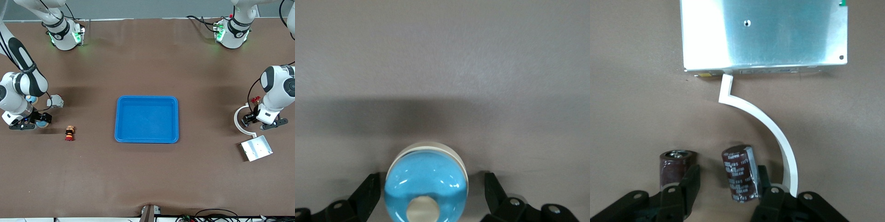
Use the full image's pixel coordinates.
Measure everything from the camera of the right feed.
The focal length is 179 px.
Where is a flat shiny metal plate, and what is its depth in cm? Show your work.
Location: (765, 35)
Opposite edges: (682, 38), (847, 38)
Span in the image = 847 - 682 = 165 px
Physical span ~ 12.9 cm
Distance from the camera = focal length * physical span / span in the image = 179 * 12.9 / 165 = 14.0 cm
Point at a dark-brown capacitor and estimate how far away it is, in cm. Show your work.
Location: (738, 171)
Opposite edges: (735, 145), (749, 201)
Span in the image = sqrt((749 - 735)**2 + (201 - 145)**2) = 58 px
Physical span ~ 5.1 cm
Distance from the camera = focal length * physical span / span in the image = 179 * 5.1 / 58 = 15.7 cm
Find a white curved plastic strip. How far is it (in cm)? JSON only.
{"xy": [771, 124], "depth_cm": 15.8}
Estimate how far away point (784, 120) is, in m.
0.183
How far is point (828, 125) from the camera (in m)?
0.183
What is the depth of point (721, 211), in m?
0.191
